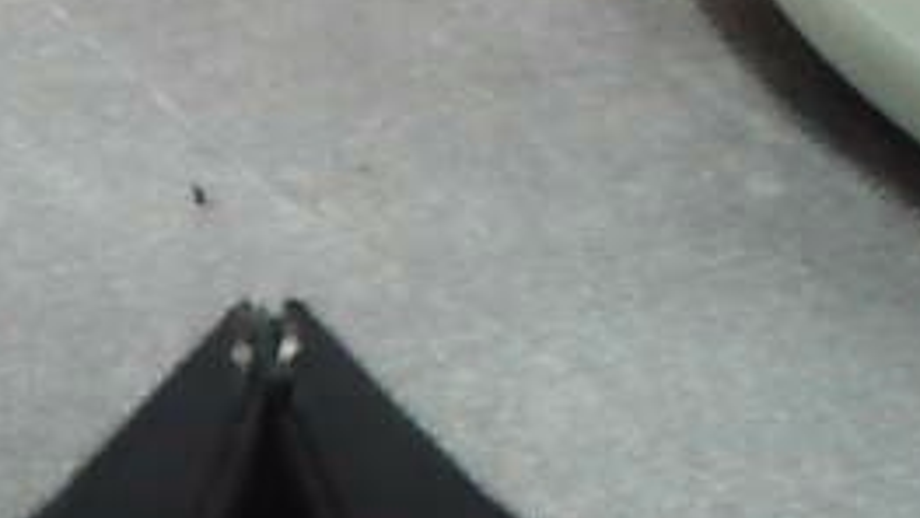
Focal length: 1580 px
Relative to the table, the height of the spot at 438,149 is 0 millimetres.
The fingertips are 86 millimetres off the table.
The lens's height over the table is 192 millimetres.
